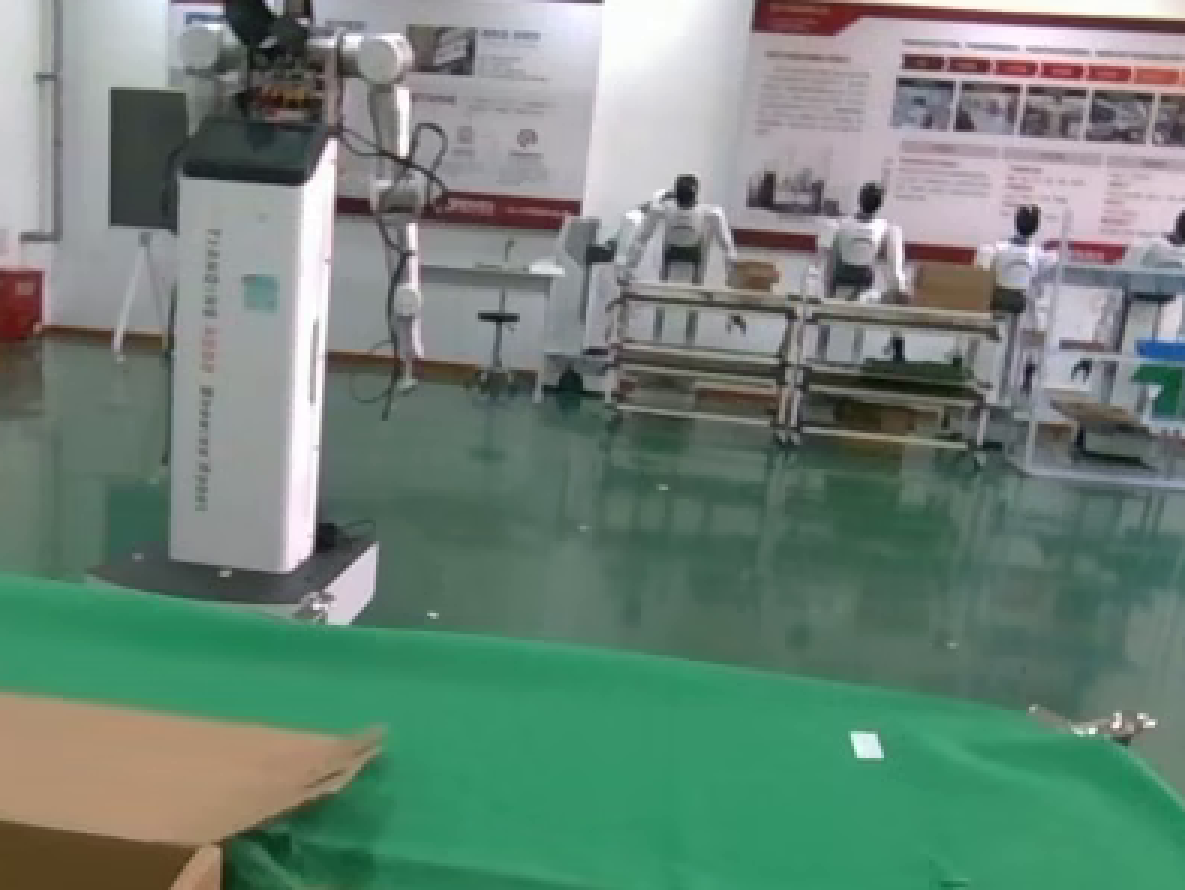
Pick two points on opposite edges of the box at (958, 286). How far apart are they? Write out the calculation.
True size ≈ 36.3 cm
Endpoints: (916, 283), (991, 290)
Size in pixels = √((991 − 916)² + (290 − 283)²) = 75 px
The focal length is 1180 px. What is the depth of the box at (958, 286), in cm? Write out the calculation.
Distance from the camera = focal length × true size ÷ size in pixels = 1180 × 36.3 ÷ 75 = 571.1 cm
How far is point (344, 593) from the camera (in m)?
2.763
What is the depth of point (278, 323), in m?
2.516
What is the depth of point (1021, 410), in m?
6.030
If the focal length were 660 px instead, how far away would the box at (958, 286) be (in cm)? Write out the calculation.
Distance from the camera = focal length × true size ÷ size in pixels = 660 × 36.3 ÷ 75 = 319.4 cm
